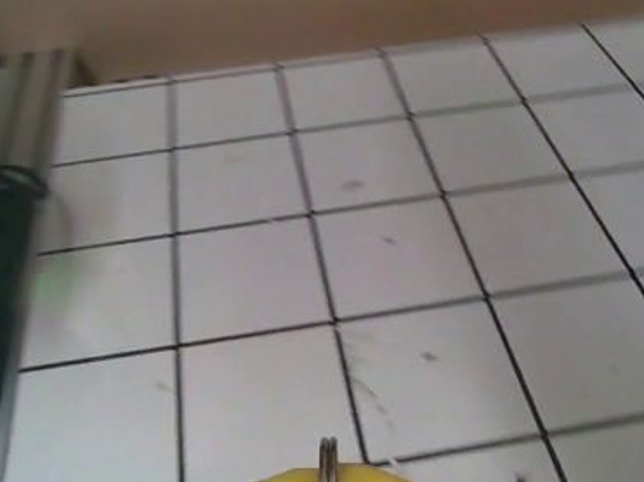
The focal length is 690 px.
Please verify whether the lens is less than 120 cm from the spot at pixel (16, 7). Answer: Yes
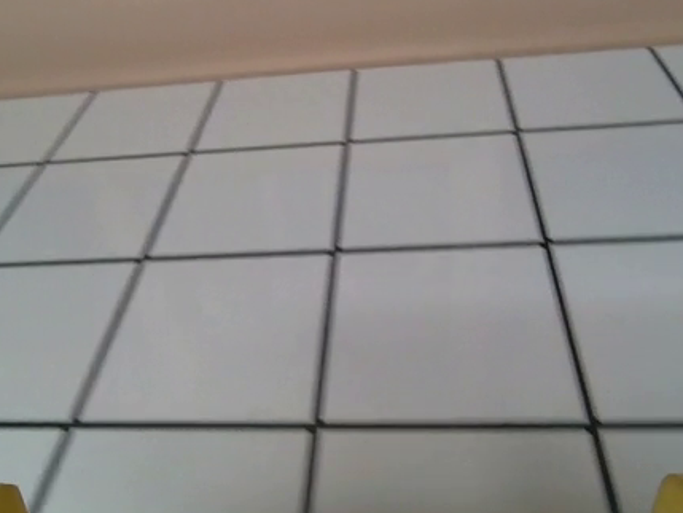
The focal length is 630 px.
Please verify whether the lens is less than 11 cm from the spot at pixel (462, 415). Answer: No
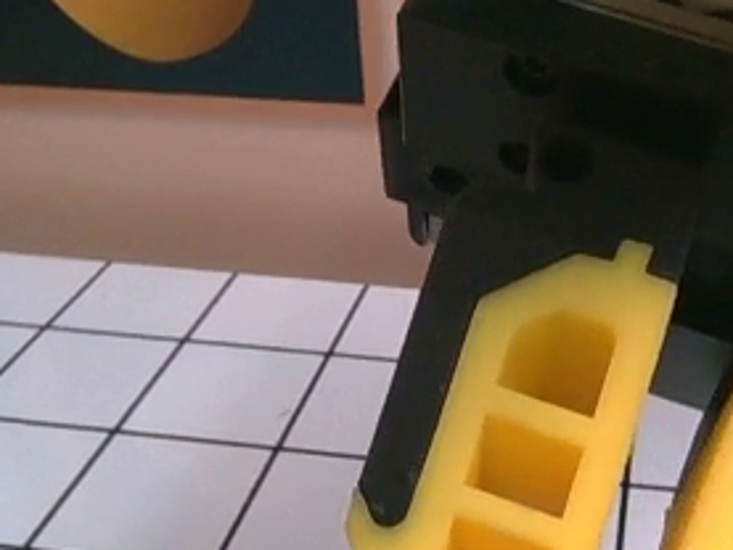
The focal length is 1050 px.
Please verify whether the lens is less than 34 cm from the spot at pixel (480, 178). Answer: Yes
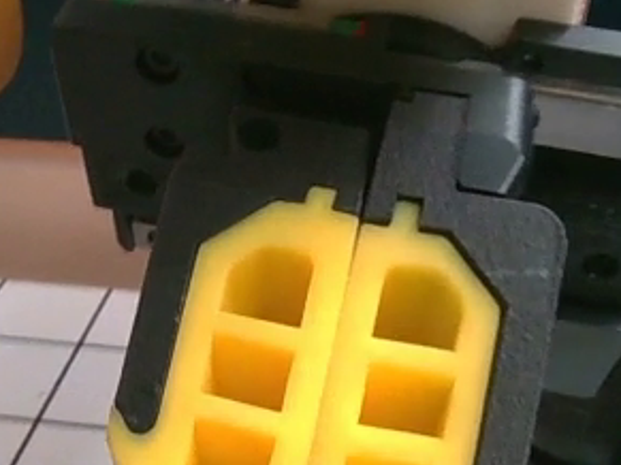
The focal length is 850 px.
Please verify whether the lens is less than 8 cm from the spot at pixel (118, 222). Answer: No
